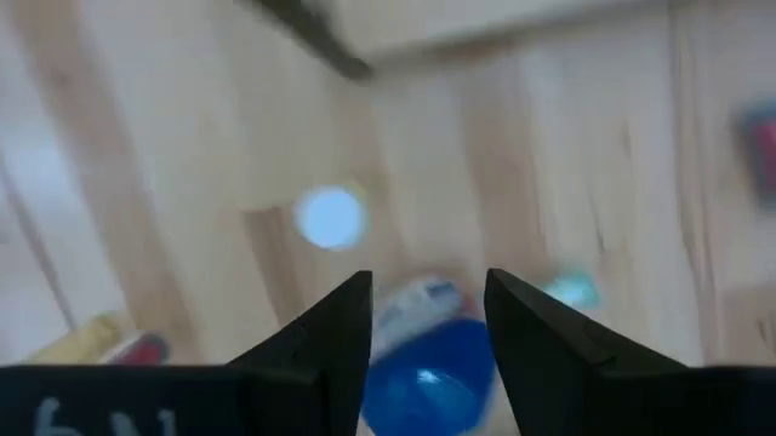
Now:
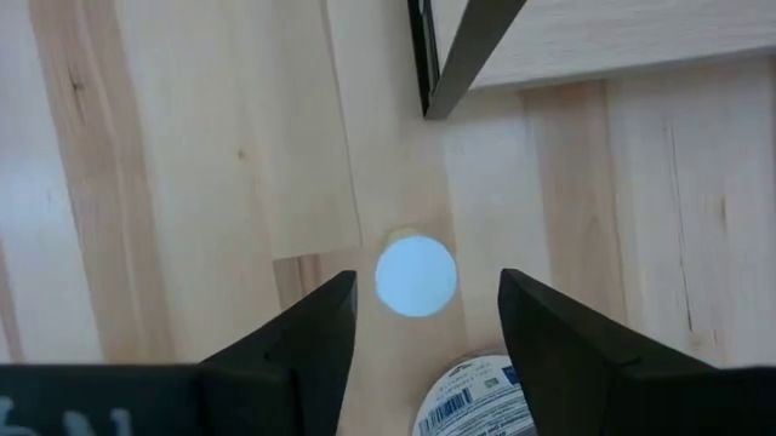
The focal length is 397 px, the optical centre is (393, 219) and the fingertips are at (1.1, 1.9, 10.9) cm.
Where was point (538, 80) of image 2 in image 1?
[444, 37]
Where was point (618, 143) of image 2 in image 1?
[528, 88]
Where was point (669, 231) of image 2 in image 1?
[578, 162]
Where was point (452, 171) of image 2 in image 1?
[382, 128]
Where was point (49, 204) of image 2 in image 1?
[55, 177]
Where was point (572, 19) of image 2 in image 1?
out of view
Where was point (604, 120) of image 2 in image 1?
[514, 69]
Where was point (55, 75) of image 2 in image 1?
[41, 69]
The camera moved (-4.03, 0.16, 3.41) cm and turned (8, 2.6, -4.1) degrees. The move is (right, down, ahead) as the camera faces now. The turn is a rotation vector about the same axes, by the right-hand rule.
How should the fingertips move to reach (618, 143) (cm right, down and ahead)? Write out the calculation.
Match in image 1: (528, 88)
Lens distortion: small
With the camera's turn undone = (528, 88) rotated by (-8, -2.6, 4.1) degrees = (511, 157)
Shift in x = 511 − 618 = -107 px
Pixels from centre = 511 − 393 = 118 px
Depth = (focal length × move right − pixels from centre × move ahead) / shift = (397 × (-4.03) − 118 × 3.41) / (-107) = (-1599.91 − 402.38) / (-107) = -2002.29 / (-107) = 18.7 cm
Right of the camera = (x − centre x) × depth / focal length = (618 − 393) × 18.7 / 397 = 10.6 cm
Down from the camera = (y − centre y) × depth / focal length = (143 − 219) × 18.7 / 397 = -3.6 cm
Offset = (right, down, depth) − fingertips = (10.6, -3.6, 18.7) − (1.1, 1.9, 10.9) = (9.5, -5.5, 7.8) cm
Would the fingertips close on that exact spot? no
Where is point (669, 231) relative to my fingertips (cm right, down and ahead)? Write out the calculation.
Match in image 1: (578, 162)
Lens distortion: small
With the camera's turn undone = (578, 162) rotated by (-8, -2.6, 4.1) degrees = (557, 231)
Shift in x = 557 − 669 = -112 px
Pixels from centre = 557 − 393 = 164 px
Depth = (focal length × move right − pixels from centre × move ahead) / shift = (397 × (-4.03) − 164 × 3.41) / (-112) = (-1599.91 − 559.24) / (-112) = -2159.15 / (-112) = 19.3 cm
Right of the camera ≈ 13.6 cm
Down from the camera ≈ 0.6 cm
Offset = (right, down, depth) − fingertips = (13.6, 0.6, 19.3) − (1.1, 1.9, 10.9) = (12.5, -1.3, 8.4) cm
Would the fingertips close on that exact spot? no
